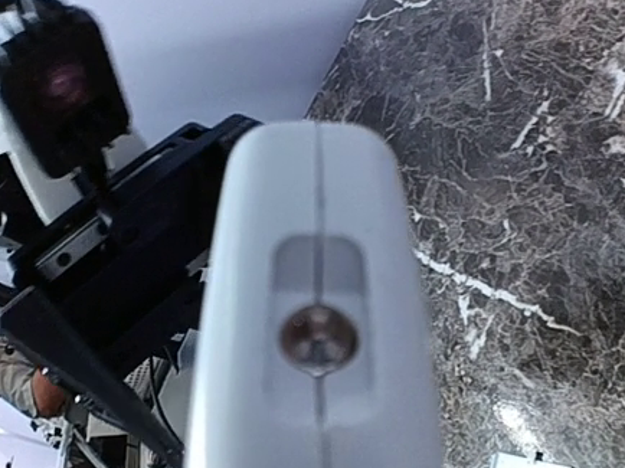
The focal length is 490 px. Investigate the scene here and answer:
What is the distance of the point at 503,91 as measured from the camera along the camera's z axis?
31.8 centimetres

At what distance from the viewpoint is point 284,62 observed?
68.0 cm

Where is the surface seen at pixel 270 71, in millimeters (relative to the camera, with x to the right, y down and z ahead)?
(-61, -233, 681)

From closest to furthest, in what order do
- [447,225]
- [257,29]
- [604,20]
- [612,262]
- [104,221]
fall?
1. [104,221]
2. [612,262]
3. [604,20]
4. [447,225]
5. [257,29]

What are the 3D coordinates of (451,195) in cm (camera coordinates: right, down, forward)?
(9.8, -2.7, 33.9)

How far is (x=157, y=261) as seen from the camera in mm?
187

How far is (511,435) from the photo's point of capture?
0.22m

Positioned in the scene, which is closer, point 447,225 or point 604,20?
point 604,20

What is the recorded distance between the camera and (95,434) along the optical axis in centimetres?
99.6

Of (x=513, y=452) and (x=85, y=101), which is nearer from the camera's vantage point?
(x=85, y=101)

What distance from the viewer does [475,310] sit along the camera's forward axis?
0.920ft

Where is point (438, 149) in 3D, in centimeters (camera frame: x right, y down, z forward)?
(9.7, -6.5, 36.9)

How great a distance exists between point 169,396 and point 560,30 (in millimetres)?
818

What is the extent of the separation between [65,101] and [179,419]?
70.6cm

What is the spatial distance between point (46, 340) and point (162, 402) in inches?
31.62

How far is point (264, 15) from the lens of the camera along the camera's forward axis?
25.36 inches

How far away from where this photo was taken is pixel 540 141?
27.4cm

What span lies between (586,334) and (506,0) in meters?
0.27

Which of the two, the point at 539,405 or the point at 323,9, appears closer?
the point at 539,405

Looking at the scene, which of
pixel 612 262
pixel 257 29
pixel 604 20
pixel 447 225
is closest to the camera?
pixel 612 262

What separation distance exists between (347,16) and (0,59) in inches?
24.92

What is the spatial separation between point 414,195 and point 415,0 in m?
0.25

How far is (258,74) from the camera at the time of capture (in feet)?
2.23
